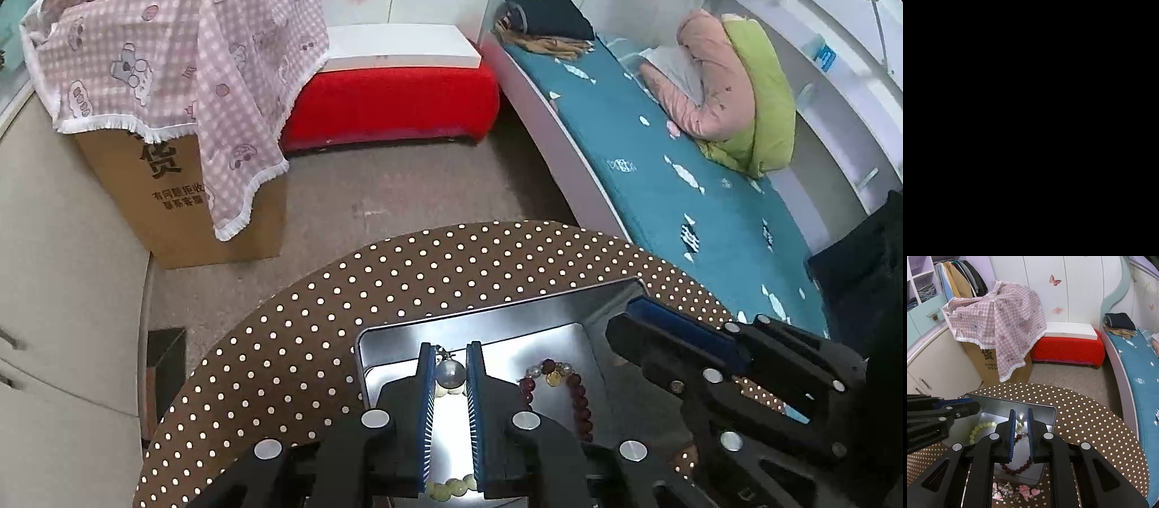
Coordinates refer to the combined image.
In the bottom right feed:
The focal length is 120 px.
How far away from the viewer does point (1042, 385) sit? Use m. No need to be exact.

0.25 m

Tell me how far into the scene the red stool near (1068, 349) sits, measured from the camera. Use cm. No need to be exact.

112 cm

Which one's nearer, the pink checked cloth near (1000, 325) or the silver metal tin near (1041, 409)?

the silver metal tin

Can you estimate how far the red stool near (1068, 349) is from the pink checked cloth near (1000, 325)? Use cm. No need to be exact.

73 cm

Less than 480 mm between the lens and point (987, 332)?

no

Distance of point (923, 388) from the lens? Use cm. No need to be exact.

54 cm

